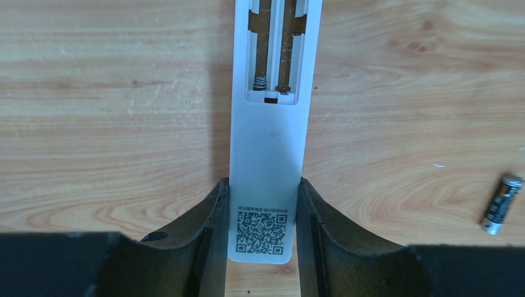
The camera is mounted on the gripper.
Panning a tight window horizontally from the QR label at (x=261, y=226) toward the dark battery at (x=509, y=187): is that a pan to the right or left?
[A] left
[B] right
B
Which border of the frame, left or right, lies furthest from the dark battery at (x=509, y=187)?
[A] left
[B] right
A
